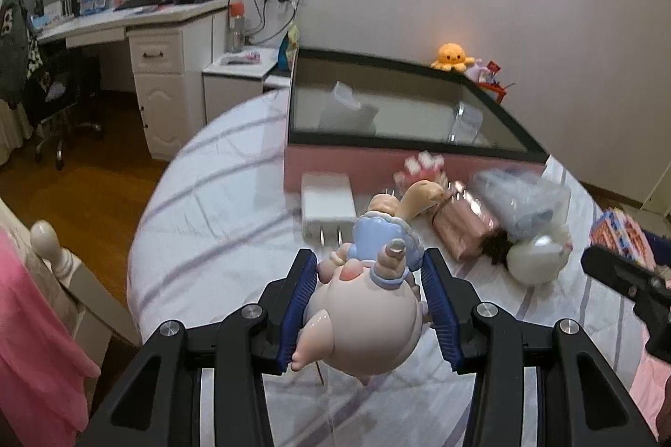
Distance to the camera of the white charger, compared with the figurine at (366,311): farther.
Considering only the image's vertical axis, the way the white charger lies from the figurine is up.
